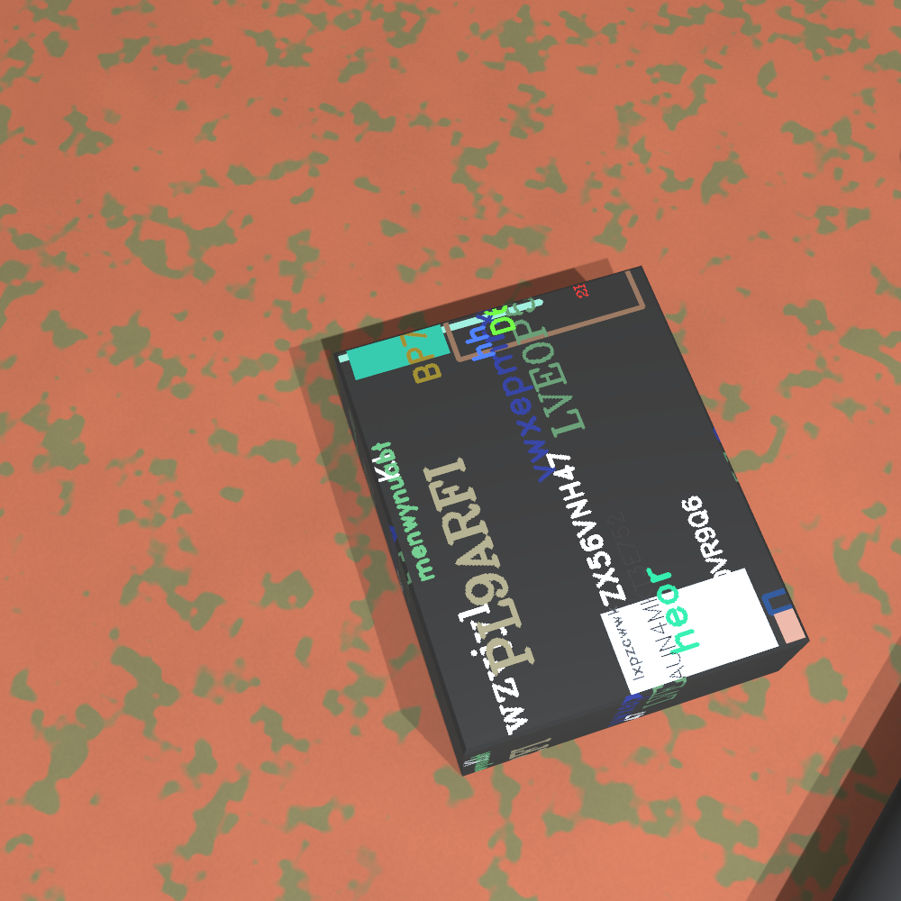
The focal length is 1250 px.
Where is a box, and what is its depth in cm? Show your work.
Location: (562, 518)
Edges: (501, 305), (638, 717)
Apparent size = √((638 - 501)² + (717 - 305)²) = 434 px
Physical size ≈ 9.3 cm
Distance from the camera = focal length × physical size / apparent size = 1250 × 9.3 / 434 = 26.8 cm
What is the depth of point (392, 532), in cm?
25.6
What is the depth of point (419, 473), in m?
0.260
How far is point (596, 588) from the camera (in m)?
0.251
